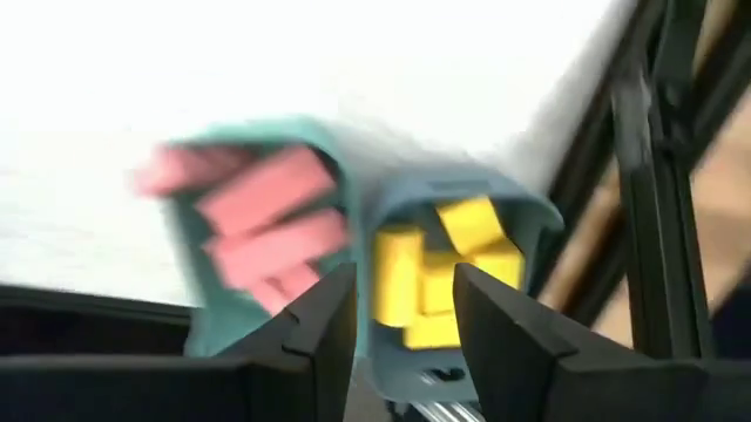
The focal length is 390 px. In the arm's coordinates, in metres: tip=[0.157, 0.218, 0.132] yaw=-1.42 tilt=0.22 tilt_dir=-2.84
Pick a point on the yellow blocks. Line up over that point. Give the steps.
Yellow blocks: pixel (428, 281)
Going straight down, the gripper lands at: (385, 112)
Gap right in the image ≈ 0.023 m
Gap up in the image ≈ -0.079 m
Image right, in the arm's axes = (cos(yaw), sin(yaw)) = (cos(-1.42), sin(-1.42)) = (0.150, -0.989)
Image up, in the arm's axes = (-sin(yaw), cos(yaw)) = (0.989, 0.150)
Move = gap right × image right + gap up × image up = 0.023 × (0.150, -0.989) + (-0.079) × (0.989, 0.150) = (-0.075, -0.035) m
Target = tip + move = (0.157, 0.218) + (-0.075, -0.035) = (0.082, 0.183) m
Length of the move = √((-0.075)² + (-0.035)²) = 0.083 m
Lined up before moving (within 0.02 m)? 0.083 ≥ 0.02, so no
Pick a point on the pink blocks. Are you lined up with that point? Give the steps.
Pink blocks: pixel (259, 217)
Going straight down, the gripper lands at: (385, 112)
Gap right in the image ≈ -0.073 m
Gap up in the image ≈ -0.048 m
Image right, in the arm's axes = (cos(yaw), sin(yaw)) = (cos(-1.42), sin(-1.42)) = (0.150, -0.989)
Image up, in the arm's axes = (-sin(yaw), cos(yaw)) = (0.989, 0.150)
Move = gap right × image right + gap up × image up = -0.073 × (0.150, -0.989) + (-0.048) × (0.989, 0.150) = (-0.058, 0.065) m
Target = tip + move = (0.157, 0.218) + (-0.058, 0.065) = (0.099, 0.283) m
Length of the move = √((-0.058)² + 0.065²) = 0.087 m
Lined up (within 0.02 m)? 0.087 ≥ 0.02, so no
